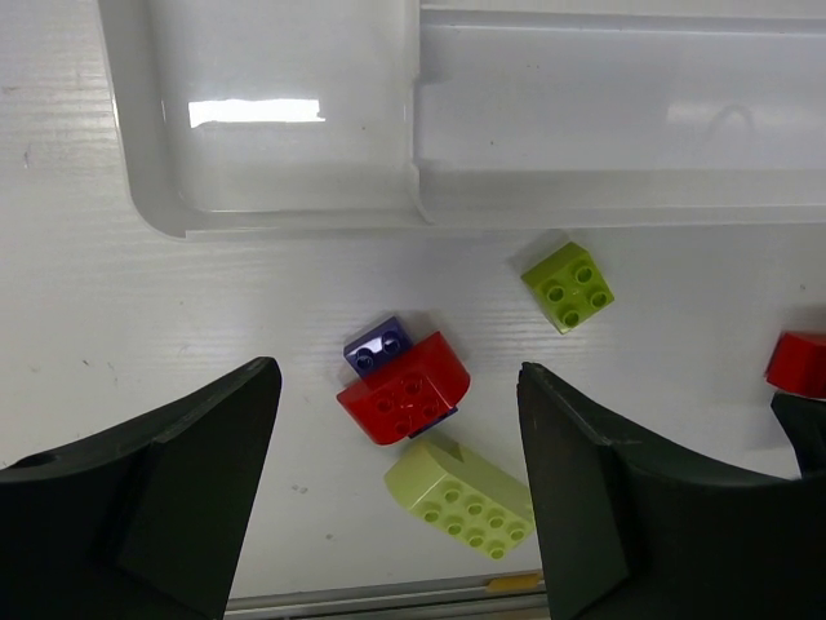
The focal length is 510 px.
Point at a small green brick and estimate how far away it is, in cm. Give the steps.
Position in the image: (569, 287)
Edges: (549, 257), (589, 317)
Size in the image = √((589 − 549)² + (317 − 257)²) = 72 px
Physical size ≈ 3.6 cm
Depth = focal length × physical size ÷ size in the image = 510 × 3.6 ÷ 72 = 25.5 cm
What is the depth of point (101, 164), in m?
0.218
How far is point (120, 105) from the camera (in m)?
0.175
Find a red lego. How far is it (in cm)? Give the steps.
Position in the image: (400, 399)
Edges: (359, 424), (460, 361)
Size in the image = √((460 − 359)² + (424 − 361)²) = 119 px
Physical size ≈ 5.9 cm
Depth = focal length × physical size ÷ size in the image = 510 × 5.9 ÷ 119 = 25.3 cm
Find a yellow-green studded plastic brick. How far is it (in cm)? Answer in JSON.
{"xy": [445, 485], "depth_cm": 25.6}
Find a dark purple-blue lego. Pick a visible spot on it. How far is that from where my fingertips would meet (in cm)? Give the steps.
Where the fingertips would meet: pixel (392, 371), depth ≈ 14.9 cm
Dark purple-blue lego: pixel (389, 341), depth ≈ 25.2 cm
Forward = object depth − fingertip depth = 25.2 − 14.9 = 10.3 cm
Right of the fingertips ≈ -0.6 cm
Down from the fingertips ≈ -0.3 cm
Distance = √(forward² + right² + down²) = √(10.3² + (-0.6)² + (-0.3)²) = 10.3 cm
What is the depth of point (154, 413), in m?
0.099
